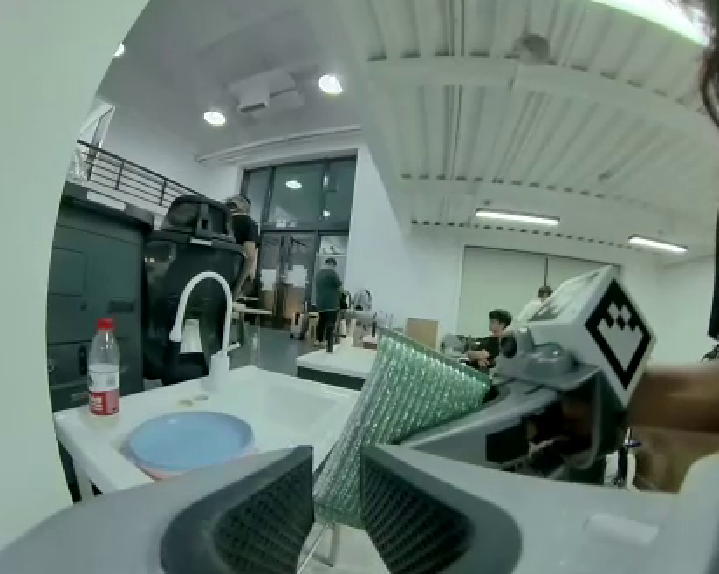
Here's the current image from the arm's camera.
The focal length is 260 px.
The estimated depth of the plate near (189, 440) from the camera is 43.0 cm.
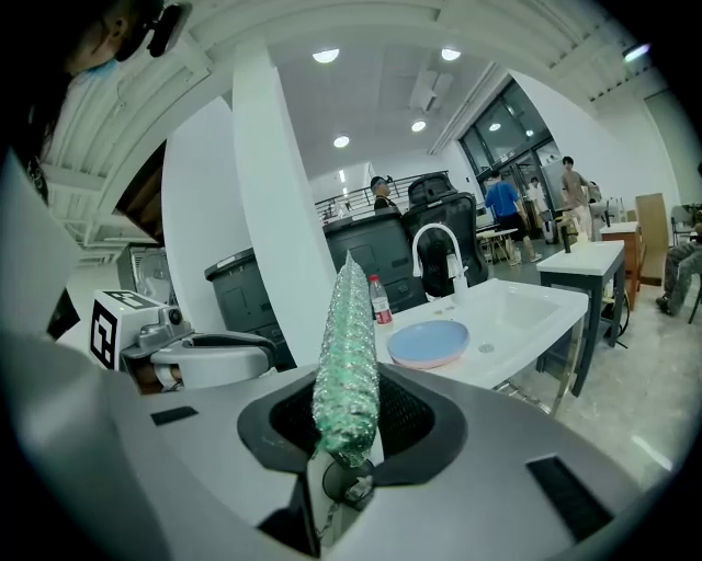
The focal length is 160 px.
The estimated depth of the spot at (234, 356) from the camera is 10.4 cm.
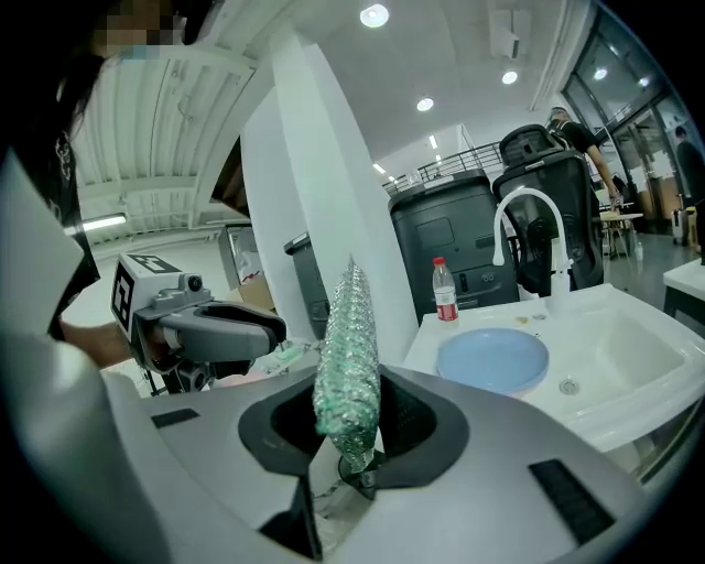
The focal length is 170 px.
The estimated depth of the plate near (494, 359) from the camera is 30.0 cm.
